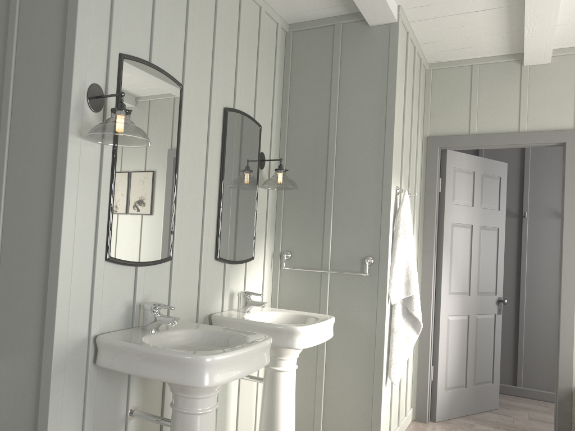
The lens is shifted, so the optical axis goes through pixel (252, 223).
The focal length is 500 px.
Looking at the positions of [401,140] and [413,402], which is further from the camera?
[413,402]

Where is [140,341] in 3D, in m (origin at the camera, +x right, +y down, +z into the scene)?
(-0.42, 0.45, 1.88)

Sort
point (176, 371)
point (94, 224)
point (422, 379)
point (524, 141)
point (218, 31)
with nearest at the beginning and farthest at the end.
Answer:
1. point (176, 371)
2. point (94, 224)
3. point (218, 31)
4. point (524, 141)
5. point (422, 379)

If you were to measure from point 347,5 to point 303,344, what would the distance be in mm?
2072

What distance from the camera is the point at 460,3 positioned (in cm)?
295

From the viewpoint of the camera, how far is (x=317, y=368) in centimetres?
313

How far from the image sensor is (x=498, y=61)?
3.68 metres

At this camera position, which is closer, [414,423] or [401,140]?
[401,140]

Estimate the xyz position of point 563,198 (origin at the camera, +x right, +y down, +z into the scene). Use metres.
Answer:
(2.16, -0.17, 3.45)

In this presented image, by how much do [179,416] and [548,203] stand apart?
4166mm

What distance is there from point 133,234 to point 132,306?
0.31m

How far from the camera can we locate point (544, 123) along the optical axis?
353 centimetres

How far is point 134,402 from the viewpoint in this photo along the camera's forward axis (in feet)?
6.98

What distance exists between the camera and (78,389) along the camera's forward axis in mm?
1870

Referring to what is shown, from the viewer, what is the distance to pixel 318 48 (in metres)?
3.27

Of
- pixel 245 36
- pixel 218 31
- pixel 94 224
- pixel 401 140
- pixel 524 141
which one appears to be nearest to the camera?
pixel 94 224

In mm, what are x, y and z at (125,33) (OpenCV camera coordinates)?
(-520, -775, 2030)

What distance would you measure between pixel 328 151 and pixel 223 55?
0.92 metres

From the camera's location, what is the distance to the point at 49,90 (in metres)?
1.86

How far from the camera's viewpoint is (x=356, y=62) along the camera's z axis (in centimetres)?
314

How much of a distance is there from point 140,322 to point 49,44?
3.84 feet

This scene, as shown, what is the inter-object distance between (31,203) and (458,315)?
332cm

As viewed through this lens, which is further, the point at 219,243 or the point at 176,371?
the point at 219,243
